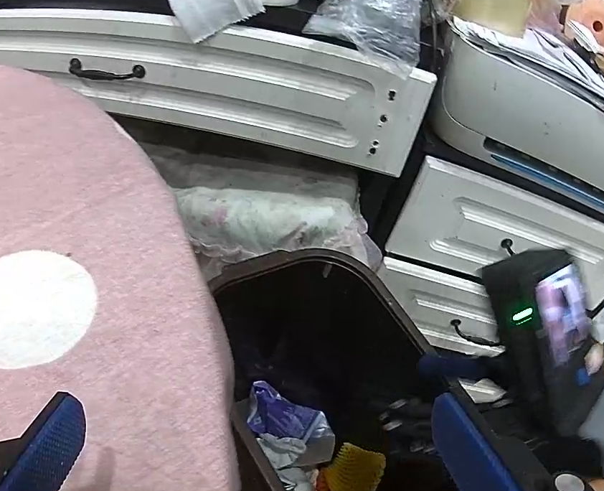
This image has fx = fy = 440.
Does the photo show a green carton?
No
